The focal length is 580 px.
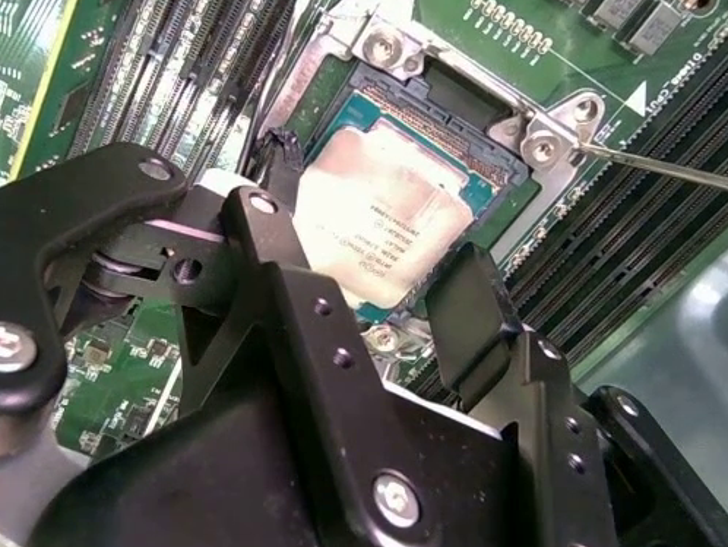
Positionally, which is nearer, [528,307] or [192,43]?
[192,43]

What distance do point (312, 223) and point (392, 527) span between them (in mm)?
91

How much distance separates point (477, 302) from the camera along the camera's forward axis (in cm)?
14.2

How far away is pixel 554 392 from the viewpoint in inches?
4.33

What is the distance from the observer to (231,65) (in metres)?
0.133

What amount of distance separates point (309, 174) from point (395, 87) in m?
0.029

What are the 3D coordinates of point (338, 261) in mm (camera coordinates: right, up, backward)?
(-7, 3, -147)

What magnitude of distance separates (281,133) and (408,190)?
3.4 centimetres

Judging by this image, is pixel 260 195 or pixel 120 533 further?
pixel 260 195

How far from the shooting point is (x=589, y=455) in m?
0.097

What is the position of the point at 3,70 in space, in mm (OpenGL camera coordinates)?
(-87, 49, -133)

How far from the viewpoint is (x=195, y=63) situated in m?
0.132

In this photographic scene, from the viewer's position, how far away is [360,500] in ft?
0.206

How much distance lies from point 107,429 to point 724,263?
0.205 m

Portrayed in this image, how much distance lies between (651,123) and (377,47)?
72 millimetres

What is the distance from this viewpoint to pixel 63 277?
3.31 inches

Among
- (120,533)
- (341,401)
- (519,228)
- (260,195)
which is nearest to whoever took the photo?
(120,533)

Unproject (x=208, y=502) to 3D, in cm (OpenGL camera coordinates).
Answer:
(-1.6, -2.4, -6.1)

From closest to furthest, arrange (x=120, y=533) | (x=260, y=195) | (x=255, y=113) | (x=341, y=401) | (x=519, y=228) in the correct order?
(x=120, y=533), (x=341, y=401), (x=260, y=195), (x=255, y=113), (x=519, y=228)

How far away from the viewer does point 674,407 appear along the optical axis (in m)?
0.163

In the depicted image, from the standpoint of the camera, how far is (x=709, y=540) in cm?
9.7

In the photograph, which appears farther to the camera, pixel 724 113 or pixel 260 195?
pixel 724 113

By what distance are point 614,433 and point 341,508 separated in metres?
0.076
